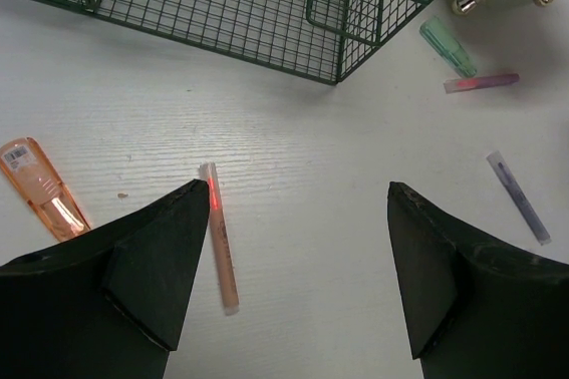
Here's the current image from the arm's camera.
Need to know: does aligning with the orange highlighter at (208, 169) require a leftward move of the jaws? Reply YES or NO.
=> YES
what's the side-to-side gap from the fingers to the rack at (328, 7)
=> 2.2 centimetres right
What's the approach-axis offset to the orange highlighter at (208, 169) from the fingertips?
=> 10.9 centimetres
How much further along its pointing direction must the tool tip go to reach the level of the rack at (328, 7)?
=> 29.2 centimetres
